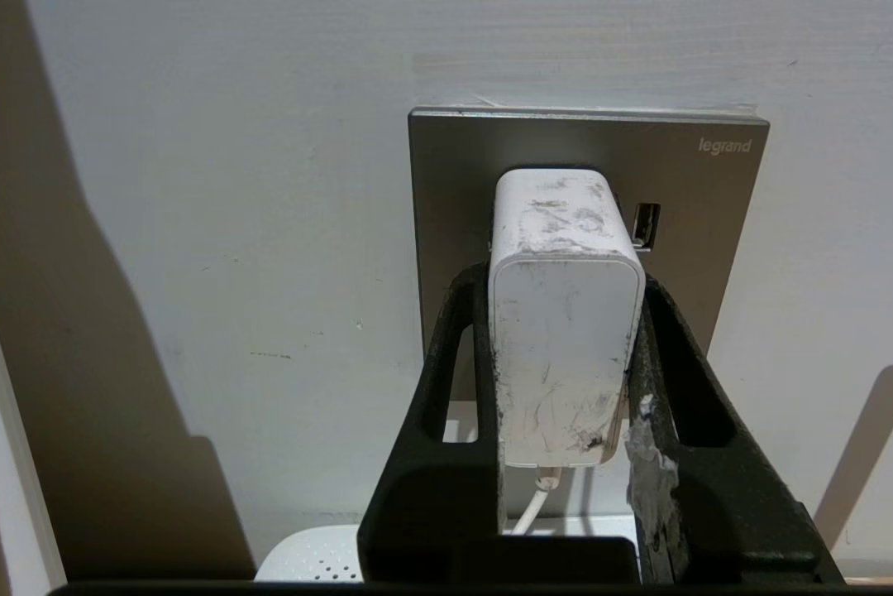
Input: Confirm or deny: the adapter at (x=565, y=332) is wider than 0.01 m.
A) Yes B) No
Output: A
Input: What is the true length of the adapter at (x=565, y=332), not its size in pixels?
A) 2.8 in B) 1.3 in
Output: A
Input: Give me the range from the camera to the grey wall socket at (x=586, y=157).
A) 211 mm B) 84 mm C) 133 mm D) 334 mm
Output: C
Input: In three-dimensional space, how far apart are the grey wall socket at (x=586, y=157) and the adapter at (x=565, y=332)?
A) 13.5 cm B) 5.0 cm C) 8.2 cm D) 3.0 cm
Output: B
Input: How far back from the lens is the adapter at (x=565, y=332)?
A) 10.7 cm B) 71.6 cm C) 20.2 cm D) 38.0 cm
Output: A
